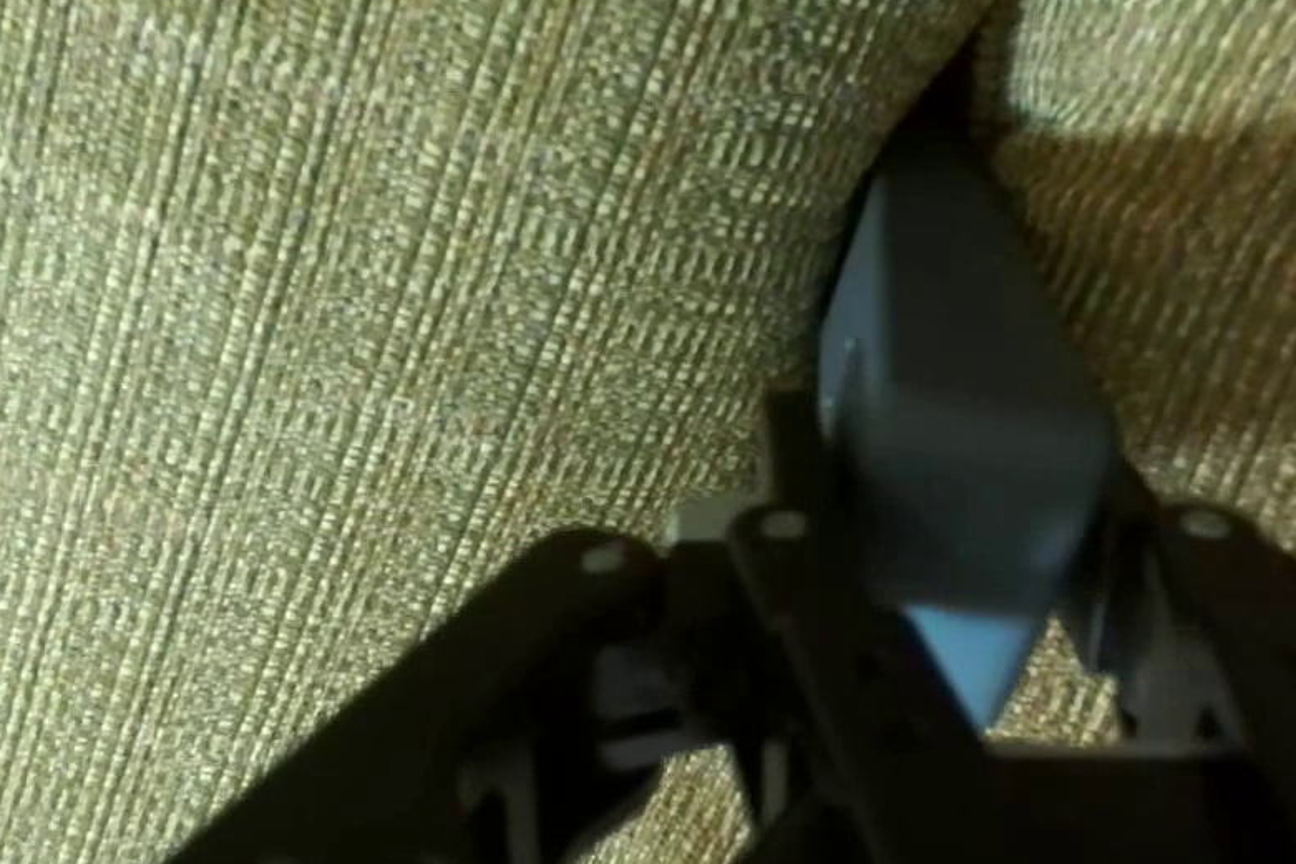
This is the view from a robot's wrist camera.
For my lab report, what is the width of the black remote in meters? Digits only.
0.031

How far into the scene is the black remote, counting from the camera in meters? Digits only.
0.137

